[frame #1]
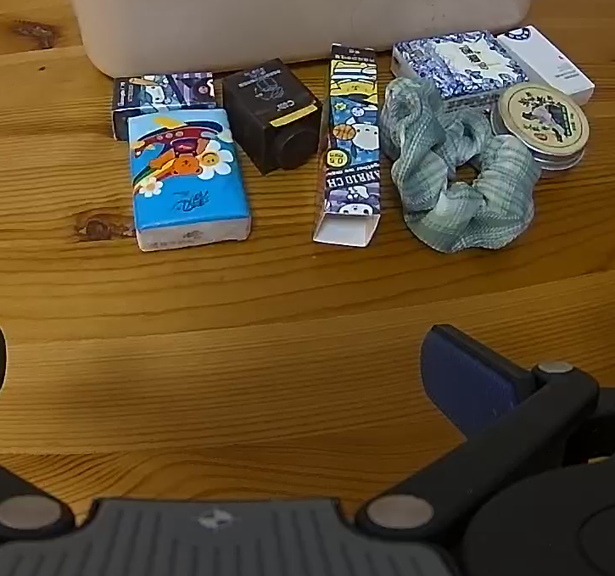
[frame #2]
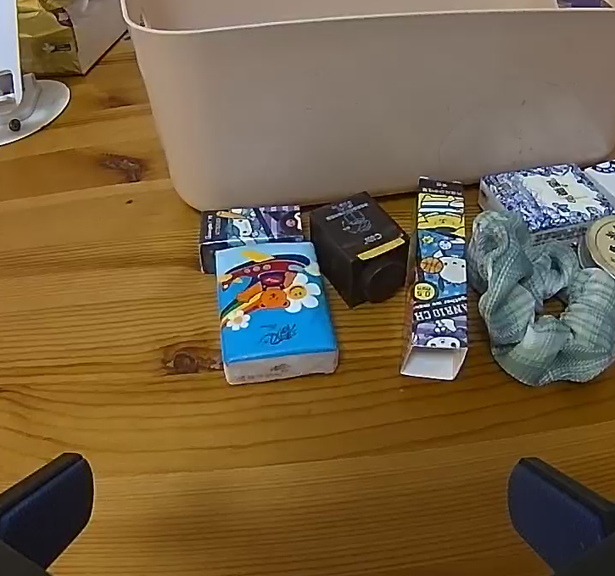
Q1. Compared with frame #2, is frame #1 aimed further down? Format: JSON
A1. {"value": "yes"}

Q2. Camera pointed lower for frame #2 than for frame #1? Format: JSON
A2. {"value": "no"}

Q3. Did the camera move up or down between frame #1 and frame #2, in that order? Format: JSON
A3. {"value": "up"}

